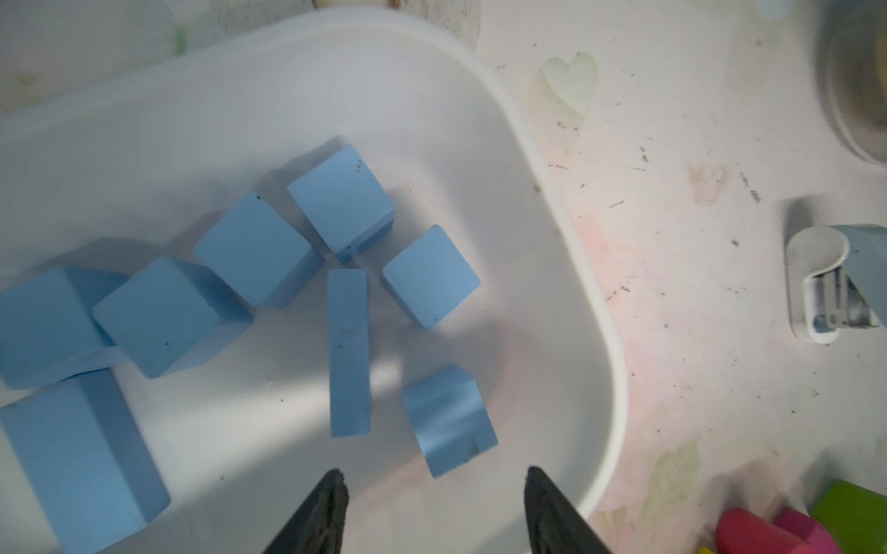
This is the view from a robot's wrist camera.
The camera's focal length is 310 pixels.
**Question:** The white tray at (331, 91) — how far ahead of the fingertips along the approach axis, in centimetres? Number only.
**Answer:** 6.6

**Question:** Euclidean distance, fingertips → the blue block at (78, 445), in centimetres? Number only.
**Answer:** 13.3

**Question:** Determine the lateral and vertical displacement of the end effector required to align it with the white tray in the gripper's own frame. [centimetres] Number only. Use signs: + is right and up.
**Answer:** (-3.6, 9.9)

